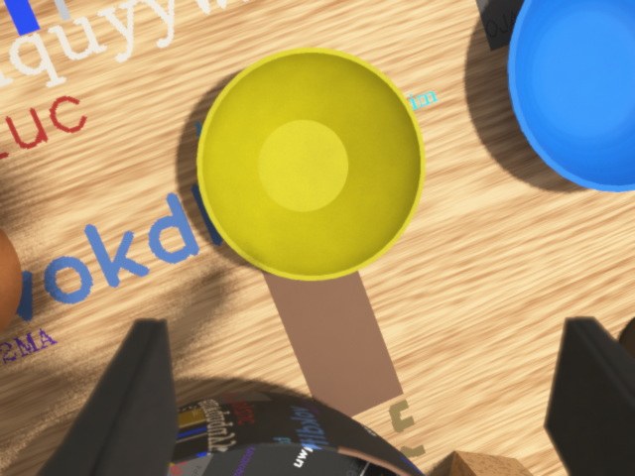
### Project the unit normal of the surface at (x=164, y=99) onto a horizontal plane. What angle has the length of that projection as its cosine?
90 degrees

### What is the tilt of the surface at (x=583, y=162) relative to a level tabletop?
48 degrees

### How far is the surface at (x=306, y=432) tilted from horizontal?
89 degrees

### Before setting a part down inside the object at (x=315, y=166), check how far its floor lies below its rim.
1 inch

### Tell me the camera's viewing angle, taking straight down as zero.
13 degrees

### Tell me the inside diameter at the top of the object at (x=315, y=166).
4 inches

